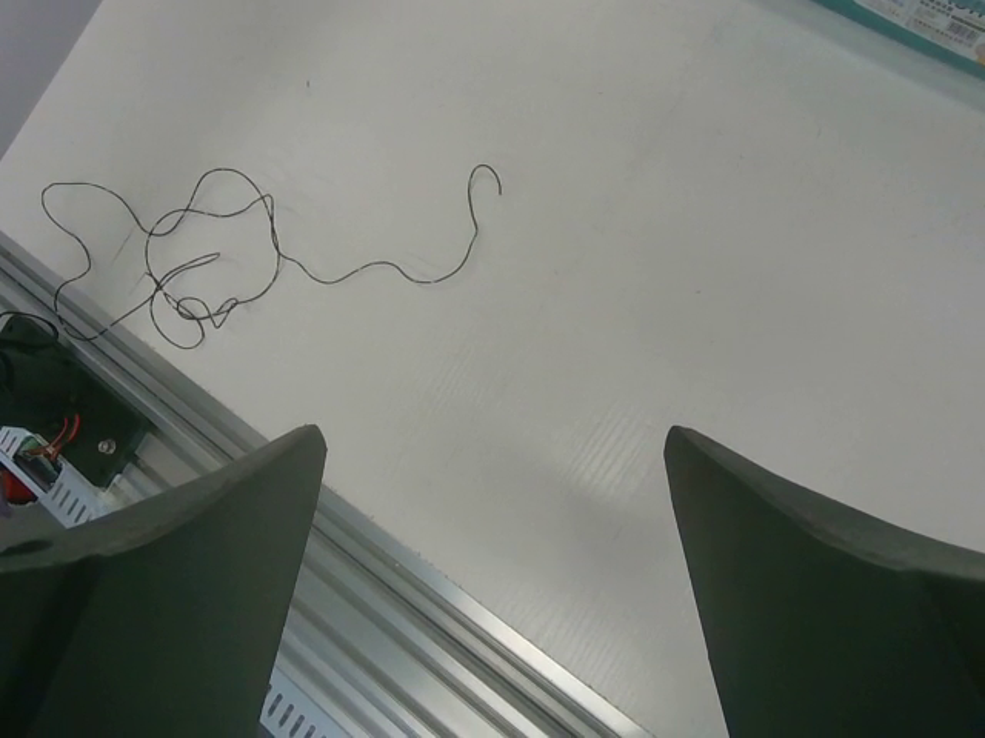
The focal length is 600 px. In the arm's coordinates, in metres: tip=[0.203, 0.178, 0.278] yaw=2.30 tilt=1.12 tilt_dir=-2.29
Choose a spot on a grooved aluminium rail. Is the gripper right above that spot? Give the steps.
Grooved aluminium rail: pixel (391, 652)
Spot straight below the gripper: (594, 486)
Offset right in the picture ≈ -0.145 m
Offset up in the picture ≈ -0.113 m
Picture right, in the arm's axes = (cos(yaw), sin(yaw)) = (cos(2.30), sin(2.30)) = (-0.666, 0.746)
Picture up, in the arm's axes = (-sin(yaw), cos(yaw)) = (-0.746, -0.666)
Move = offset right × picture right + offset up × picture up = -0.145 × (-0.666, 0.746) + (-0.113) × (-0.746, -0.666) = (0.181, -0.033) m
New position = tip + move = (0.203, 0.178) + (0.181, -0.033) = (0.384, 0.145) m
Length of the move = √(0.181² + (-0.033)²) = 0.184 m
Lined up (within 0.02 m)? 0.184 ≥ 0.02, so no
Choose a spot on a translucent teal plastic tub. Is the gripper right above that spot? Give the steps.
Translucent teal plastic tub: pixel (945, 29)
Spot straight below the gripper: (594, 486)
Offset right in the picture ≈ 0.227 m
Offset up in the picture ≈ 0.266 m
Picture right, in the arm's axes = (cos(yaw), sin(yaw)) = (cos(2.30), sin(2.30)) = (-0.666, 0.746)
Picture up, in the arm's axes = (-sin(yaw), cos(yaw)) = (-0.746, -0.666)
Move = offset right × picture right + offset up × picture up = 0.227 × (-0.666, 0.746) + 0.266 × (-0.746, -0.666) = (-0.350, -0.008) m
New position = tip + move = (0.203, 0.178) + (-0.350, -0.008) = (-0.147, 0.170) m
Length of the move = √((-0.350)² + (-0.008)²) = 0.350 m
Lined up (within 0.02 m)? 0.350 ≥ 0.02, so no
